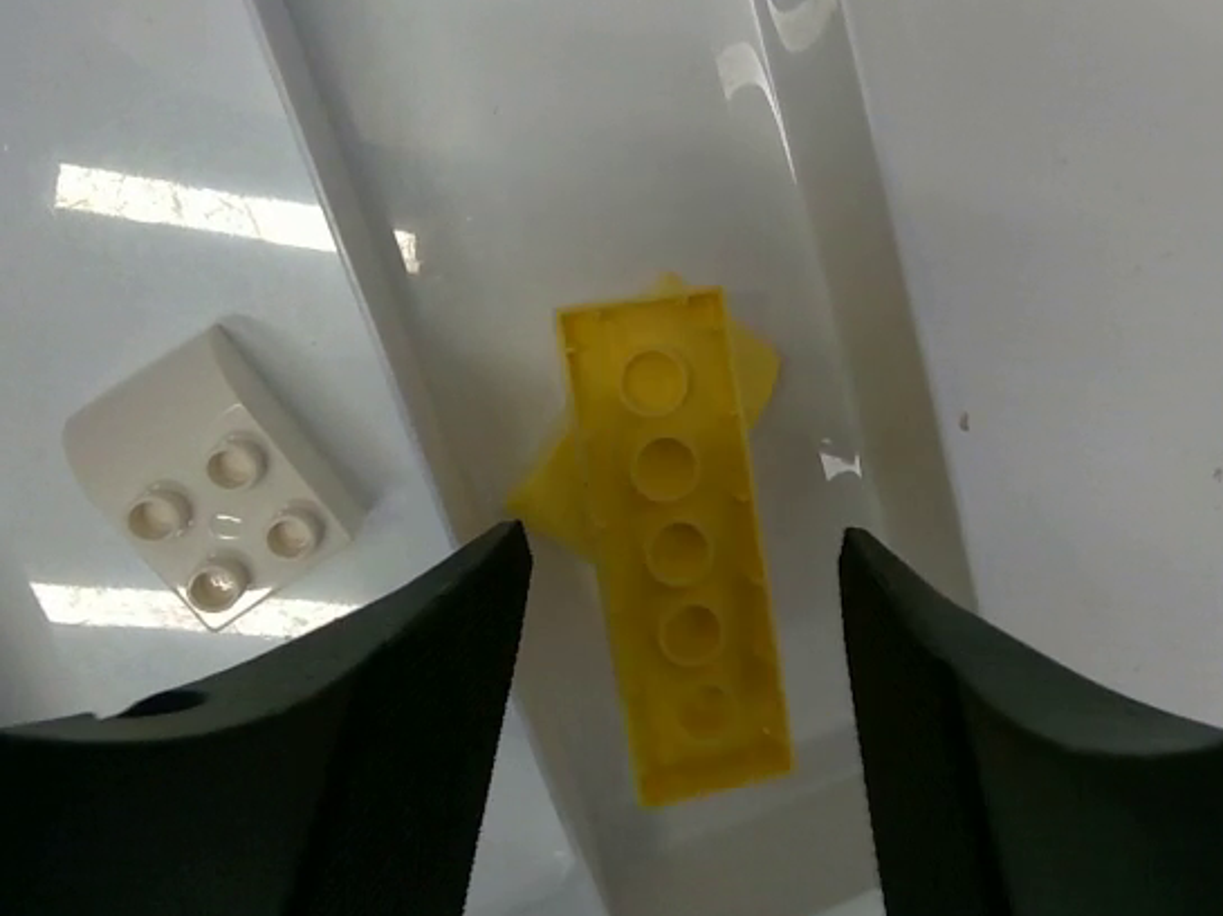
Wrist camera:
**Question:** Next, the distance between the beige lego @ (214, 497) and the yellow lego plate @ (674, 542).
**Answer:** 8.4 centimetres

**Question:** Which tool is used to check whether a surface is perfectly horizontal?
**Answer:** A spirit level

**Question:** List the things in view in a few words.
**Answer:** Yellow toy bricks, beige toy brick, white tray, dark gripper fingers

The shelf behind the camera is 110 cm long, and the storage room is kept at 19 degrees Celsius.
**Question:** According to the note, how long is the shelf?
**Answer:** The shelf is 110 cm long.

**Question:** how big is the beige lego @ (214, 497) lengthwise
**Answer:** 4.8 centimetres

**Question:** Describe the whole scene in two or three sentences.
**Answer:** A white tray sits on a pale, shiny surface, with a long yellow toy brick lying upside down on top of another yellow piece inside it. A beige toy brick with four studs and a curved side rests to the left of the tray. Two dark gripper fingers come in from the bottom corners.

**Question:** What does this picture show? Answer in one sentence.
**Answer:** A gripper's dark fingers reach over a white tray holding yellow toy building pieces, with a beige toy brick lying outside the tray.

